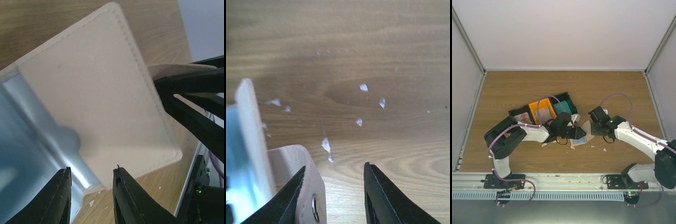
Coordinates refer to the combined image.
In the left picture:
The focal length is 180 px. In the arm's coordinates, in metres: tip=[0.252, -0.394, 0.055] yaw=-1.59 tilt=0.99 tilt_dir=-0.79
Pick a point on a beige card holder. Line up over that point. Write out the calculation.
Beige card holder: at (101, 93)
Going straight down, the gripper lands at: (52, 174)
Offset right in the image ~ 0.003 m
Offset up in the image ~ 0.046 m
Image right, in the arm's axes = (cos(yaw), sin(yaw)) = (cos(-1.59), sin(-1.59)) = (-0.019, -1.000)
Image up, in the arm's axes = (-sin(yaw), cos(yaw)) = (1.000, -0.019)
Move = offset right * image right + offset up * image up = 0.003 * (-0.019, -1.000) + 0.046 * (1.000, -0.019) = (0.046, -0.004) m
Goal = tip + move = (0.252, -0.394) + (0.046, -0.004) = (0.298, -0.398) m
Length of the move = sqrt(0.046**2 + (-0.004)**2) = 0.046 m
Lined up to begin with (within 0.02 m)? 0.046 >= 0.02, so no
